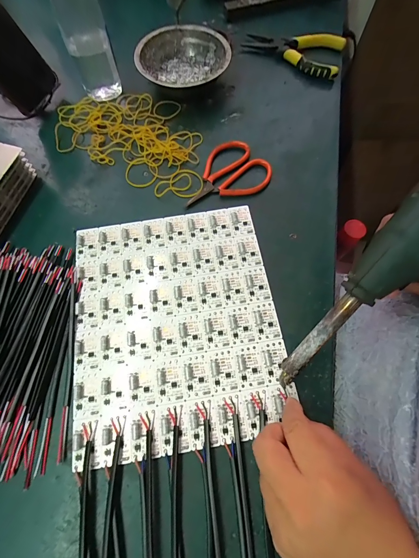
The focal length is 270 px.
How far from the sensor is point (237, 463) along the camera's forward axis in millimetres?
228

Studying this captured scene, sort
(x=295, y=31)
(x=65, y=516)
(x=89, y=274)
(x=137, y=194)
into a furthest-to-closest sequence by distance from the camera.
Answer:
1. (x=295, y=31)
2. (x=137, y=194)
3. (x=89, y=274)
4. (x=65, y=516)

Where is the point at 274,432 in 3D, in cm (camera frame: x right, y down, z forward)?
(4.9, 11.6, 20.3)

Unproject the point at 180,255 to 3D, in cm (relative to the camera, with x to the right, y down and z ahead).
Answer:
(-3.3, -2.6, 29.9)

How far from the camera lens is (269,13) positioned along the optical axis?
0.42 metres

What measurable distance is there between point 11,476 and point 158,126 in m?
0.41

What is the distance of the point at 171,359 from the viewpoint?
10.20 inches

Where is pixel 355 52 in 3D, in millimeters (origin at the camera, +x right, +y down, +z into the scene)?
(307, -476, 564)

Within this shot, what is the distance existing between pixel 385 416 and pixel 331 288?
0.399 feet

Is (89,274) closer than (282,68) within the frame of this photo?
Yes

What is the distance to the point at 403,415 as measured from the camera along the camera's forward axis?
211 mm

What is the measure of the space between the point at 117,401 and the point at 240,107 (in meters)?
0.40

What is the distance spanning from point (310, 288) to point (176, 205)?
0.18 meters

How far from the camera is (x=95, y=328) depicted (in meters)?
0.27

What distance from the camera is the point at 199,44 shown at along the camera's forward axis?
1.273ft

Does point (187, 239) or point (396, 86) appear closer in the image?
point (187, 239)

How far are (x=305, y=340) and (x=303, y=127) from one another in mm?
292

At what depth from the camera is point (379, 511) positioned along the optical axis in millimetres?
159

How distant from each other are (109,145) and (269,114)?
0.728 ft

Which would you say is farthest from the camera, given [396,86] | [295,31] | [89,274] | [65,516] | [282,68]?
[396,86]

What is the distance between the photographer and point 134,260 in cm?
29.9

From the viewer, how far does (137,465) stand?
226mm
